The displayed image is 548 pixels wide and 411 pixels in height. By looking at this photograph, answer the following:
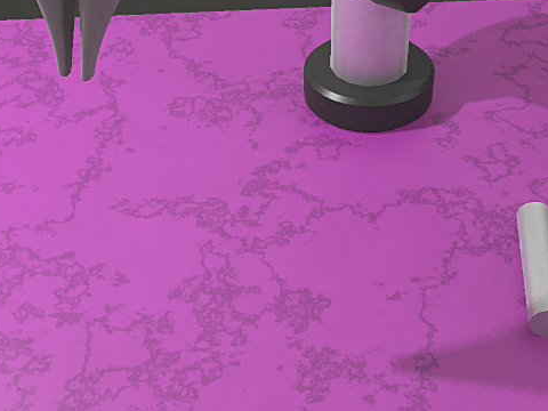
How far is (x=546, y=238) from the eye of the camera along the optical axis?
2.311 ft

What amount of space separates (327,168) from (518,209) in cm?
16.3

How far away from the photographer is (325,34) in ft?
3.180

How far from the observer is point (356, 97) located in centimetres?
82.7

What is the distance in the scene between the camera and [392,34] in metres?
0.809

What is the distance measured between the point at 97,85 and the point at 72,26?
1.263 ft

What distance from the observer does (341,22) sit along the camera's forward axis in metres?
0.811

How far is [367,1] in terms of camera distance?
0.784 meters

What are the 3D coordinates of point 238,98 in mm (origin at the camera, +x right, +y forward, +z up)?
(-33, 891, 99)

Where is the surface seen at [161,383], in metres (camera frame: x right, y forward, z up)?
(-0.075, 0.649, -0.119)

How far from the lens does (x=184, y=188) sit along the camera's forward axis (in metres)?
0.797

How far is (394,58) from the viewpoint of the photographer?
0.827 metres

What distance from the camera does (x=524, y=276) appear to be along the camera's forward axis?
27.23 inches

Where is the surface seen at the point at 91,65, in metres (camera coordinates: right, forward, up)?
(-0.102, 0.536, 0.078)
